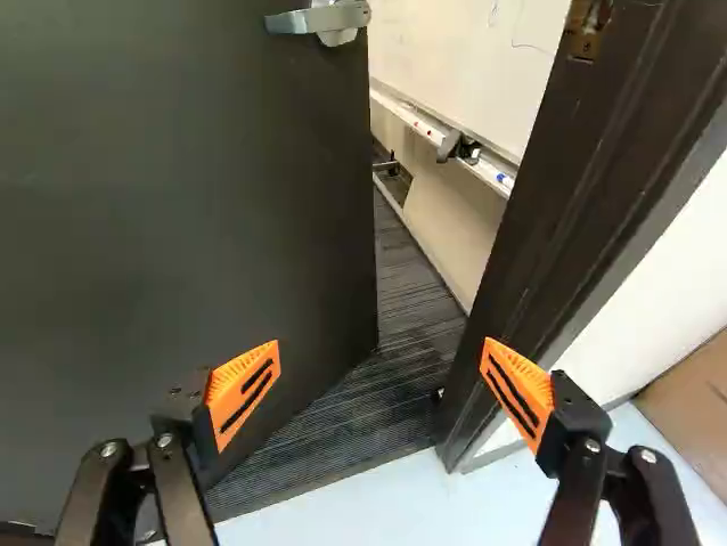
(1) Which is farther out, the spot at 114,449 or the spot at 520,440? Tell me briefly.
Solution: My answer is the spot at 520,440.
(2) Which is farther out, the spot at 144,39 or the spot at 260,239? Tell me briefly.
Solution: My answer is the spot at 260,239.
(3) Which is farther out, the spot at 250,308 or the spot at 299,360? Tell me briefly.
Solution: My answer is the spot at 299,360.
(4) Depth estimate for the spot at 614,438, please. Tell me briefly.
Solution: The depth is 79.3 centimeters.
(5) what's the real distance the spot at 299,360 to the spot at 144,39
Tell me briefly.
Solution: Close to 71.6 centimeters.
